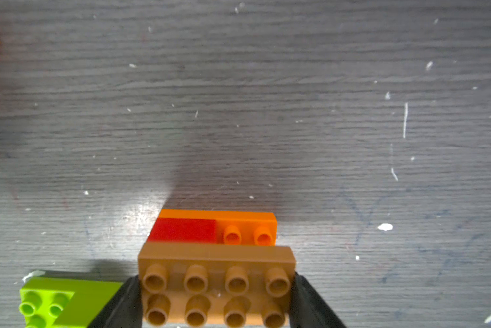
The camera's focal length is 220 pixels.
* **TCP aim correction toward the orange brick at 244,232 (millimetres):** 10 right, 10 up
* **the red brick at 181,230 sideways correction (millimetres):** 19 left
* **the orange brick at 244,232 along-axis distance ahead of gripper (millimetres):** 20
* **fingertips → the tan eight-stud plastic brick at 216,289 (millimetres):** 10
